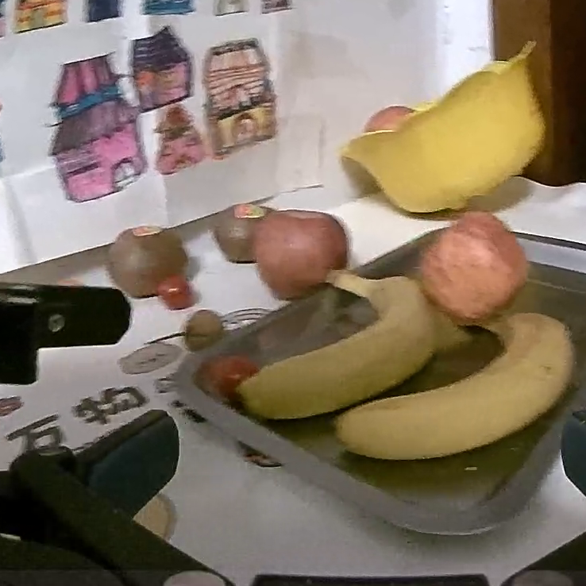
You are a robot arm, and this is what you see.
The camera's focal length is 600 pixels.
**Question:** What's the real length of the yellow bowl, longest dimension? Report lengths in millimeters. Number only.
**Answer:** 169

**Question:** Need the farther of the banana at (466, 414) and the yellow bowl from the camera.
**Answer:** yellow bowl

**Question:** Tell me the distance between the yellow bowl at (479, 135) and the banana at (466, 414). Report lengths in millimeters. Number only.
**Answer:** 305

